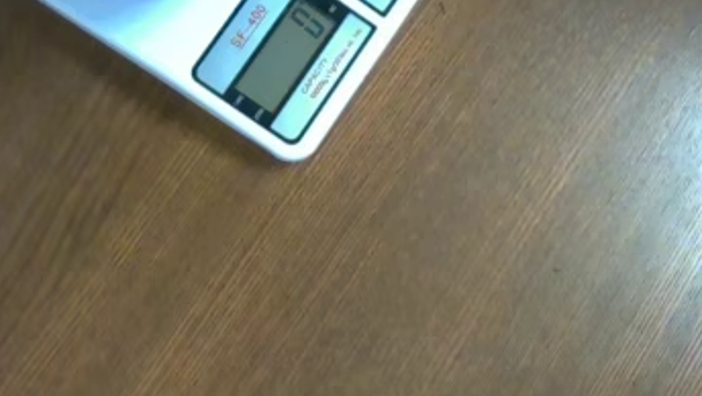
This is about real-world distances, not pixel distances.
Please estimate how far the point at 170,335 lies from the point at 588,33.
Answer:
Best guess: 24.7 cm.
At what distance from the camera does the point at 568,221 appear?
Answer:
31.1 cm from the camera.
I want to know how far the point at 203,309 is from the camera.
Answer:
29.8 cm or so.
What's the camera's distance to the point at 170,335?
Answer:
That's 29.5 cm.
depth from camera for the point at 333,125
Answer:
It's about 31.6 cm away.
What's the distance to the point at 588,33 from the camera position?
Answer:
33.0 cm, roughly.
